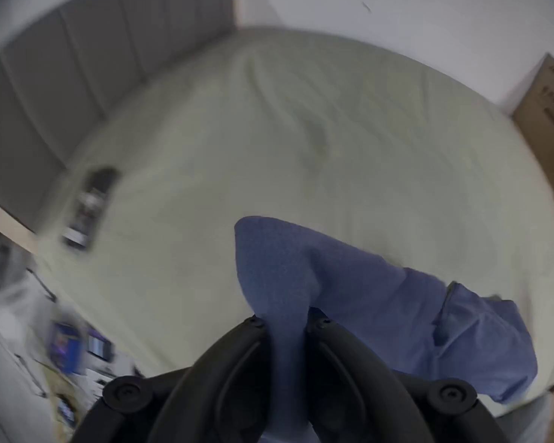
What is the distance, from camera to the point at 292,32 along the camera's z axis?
26.67 inches

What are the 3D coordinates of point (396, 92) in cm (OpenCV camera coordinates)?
(31.6, -34.8, 44.4)

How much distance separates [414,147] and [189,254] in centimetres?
42.8

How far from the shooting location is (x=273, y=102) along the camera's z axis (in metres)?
0.390

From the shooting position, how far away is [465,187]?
301mm

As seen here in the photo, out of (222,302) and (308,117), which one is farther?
(308,117)

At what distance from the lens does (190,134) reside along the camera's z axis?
352 mm

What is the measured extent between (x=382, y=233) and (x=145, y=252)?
1.047ft

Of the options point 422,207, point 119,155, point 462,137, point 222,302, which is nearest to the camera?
point 222,302

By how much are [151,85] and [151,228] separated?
0.488 meters

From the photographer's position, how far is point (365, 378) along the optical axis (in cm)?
5.2

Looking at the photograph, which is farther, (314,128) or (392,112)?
(392,112)

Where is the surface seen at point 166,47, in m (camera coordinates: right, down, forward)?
(-0.349, -0.524, 0.449)

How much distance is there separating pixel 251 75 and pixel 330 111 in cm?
23.6

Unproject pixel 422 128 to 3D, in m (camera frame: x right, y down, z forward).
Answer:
(0.324, -0.209, 0.374)

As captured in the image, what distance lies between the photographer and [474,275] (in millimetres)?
225

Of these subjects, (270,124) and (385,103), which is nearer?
(270,124)

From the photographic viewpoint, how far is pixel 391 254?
0.249 meters

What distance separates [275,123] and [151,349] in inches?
15.46

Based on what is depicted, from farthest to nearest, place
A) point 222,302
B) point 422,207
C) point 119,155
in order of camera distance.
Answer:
point 119,155, point 422,207, point 222,302

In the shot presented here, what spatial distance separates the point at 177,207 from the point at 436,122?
59.1 centimetres

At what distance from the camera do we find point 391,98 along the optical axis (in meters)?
0.423

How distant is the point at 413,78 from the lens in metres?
0.512
